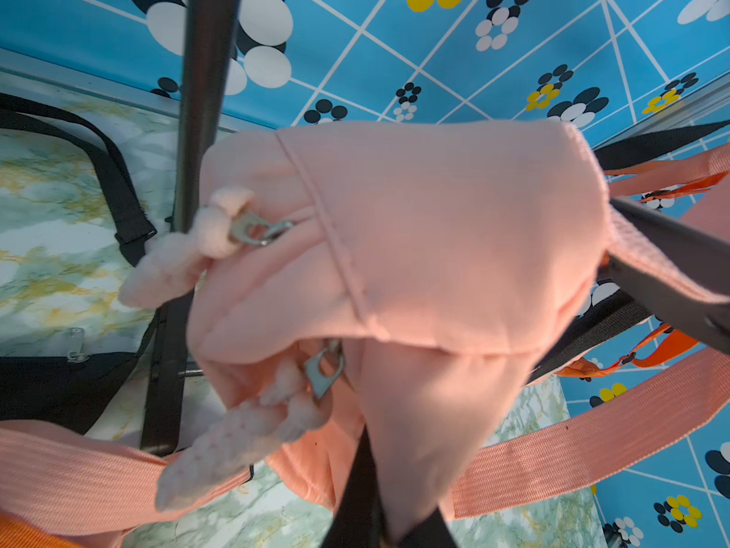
What distance separates the point at x=390, y=78 from the camera? Report lengths in centimeters.
=> 41
Camera-to-point at x=165, y=361 range? Report lengths in centimeters.
=> 29
Are the camera and the point at x=573, y=21 more than 20 centimeters apart?
=> yes
What is the depth value of the point at x=722, y=509? Report lengths in centimeters.
=> 52
closer to camera: the point at x=565, y=517 or the point at x=223, y=239?
=> point at x=223, y=239
